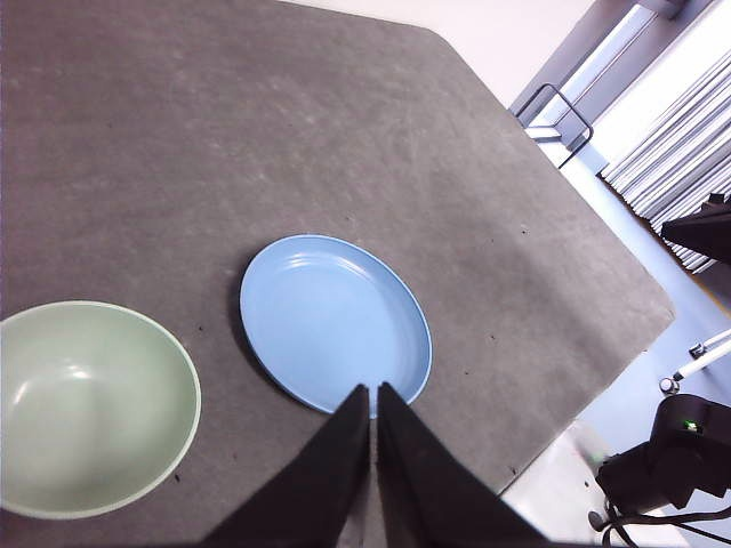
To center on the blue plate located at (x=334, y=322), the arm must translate left.
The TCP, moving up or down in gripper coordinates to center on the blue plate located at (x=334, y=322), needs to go 5.9 in down.
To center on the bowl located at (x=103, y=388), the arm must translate left.
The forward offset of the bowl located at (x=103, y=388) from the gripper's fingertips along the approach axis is 8.6 in.
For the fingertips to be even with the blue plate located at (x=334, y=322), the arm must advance 13.9 in.
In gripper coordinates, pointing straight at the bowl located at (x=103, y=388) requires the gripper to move down.
